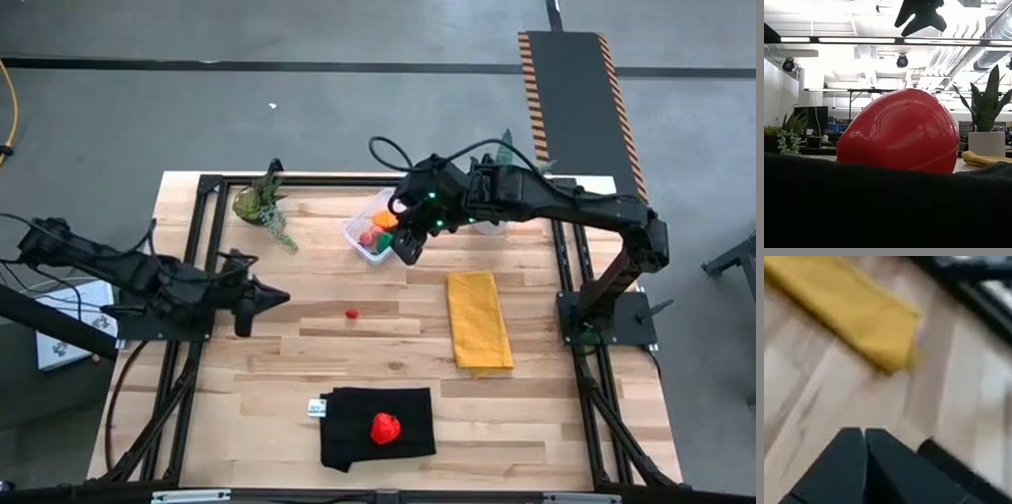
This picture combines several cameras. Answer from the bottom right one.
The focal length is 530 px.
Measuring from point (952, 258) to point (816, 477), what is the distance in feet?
2.35

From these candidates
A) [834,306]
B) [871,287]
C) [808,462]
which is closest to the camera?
[808,462]

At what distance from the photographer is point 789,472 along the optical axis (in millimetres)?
363

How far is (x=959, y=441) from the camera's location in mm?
538

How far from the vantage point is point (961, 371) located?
0.64 metres

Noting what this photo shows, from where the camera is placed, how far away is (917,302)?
67.3 centimetres

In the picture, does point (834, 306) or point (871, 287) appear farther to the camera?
point (871, 287)

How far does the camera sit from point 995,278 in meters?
0.74

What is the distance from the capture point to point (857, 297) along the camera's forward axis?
1.837 feet

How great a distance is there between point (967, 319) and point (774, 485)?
46.4cm

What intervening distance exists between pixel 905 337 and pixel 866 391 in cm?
9.9

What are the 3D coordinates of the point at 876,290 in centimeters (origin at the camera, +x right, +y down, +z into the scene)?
(-1.4, -10.1, 59.3)

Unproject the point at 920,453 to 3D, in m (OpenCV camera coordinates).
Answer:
(0.026, 0.063, 0.463)

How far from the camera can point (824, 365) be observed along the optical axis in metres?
0.46

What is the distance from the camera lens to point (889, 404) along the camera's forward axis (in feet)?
1.62

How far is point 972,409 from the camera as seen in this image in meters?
0.60

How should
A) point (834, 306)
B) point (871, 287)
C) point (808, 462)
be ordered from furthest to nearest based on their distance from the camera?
point (871, 287), point (834, 306), point (808, 462)

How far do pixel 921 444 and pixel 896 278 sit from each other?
27.8cm

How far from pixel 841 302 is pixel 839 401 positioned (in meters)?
0.13

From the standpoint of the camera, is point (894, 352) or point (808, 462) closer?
point (808, 462)

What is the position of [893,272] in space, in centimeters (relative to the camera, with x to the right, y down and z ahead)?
(0.5, -13.7, 67.6)

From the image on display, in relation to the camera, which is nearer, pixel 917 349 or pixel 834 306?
pixel 834 306

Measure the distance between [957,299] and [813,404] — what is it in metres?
0.40
